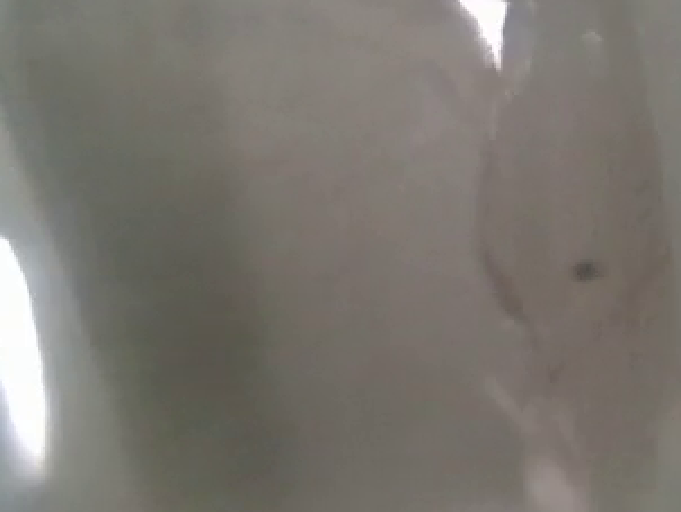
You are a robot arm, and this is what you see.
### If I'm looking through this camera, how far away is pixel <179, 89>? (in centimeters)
7.5

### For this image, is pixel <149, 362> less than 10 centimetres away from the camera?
Yes

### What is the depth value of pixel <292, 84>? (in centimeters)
7.6

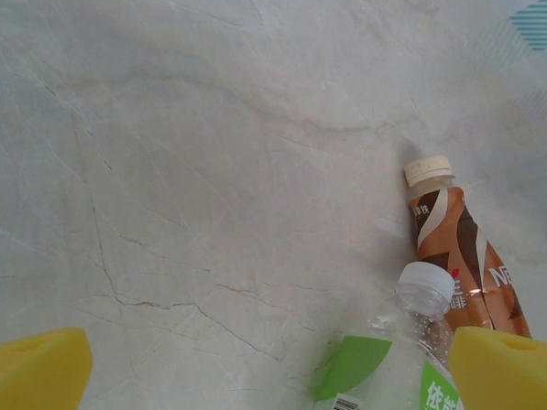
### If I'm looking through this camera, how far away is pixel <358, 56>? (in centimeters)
28.3

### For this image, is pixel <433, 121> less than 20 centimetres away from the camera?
No

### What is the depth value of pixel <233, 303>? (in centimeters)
18.5

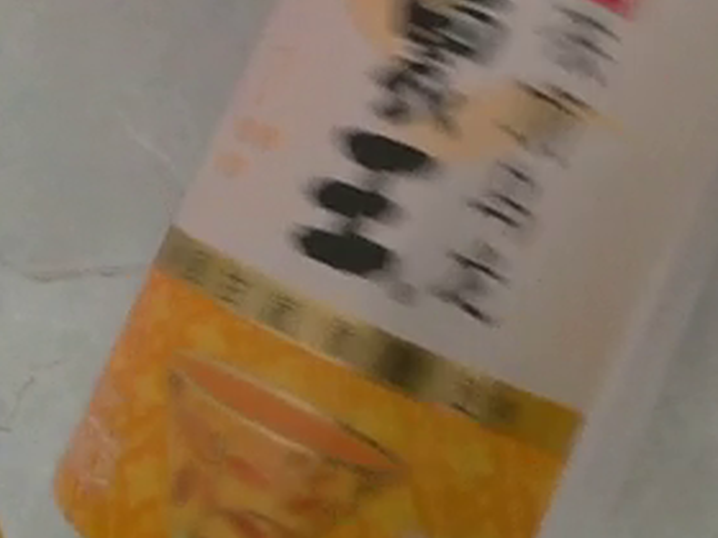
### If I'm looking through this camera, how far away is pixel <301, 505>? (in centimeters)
9.1

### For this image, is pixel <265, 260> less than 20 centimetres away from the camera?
Yes

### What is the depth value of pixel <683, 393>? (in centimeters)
13.9

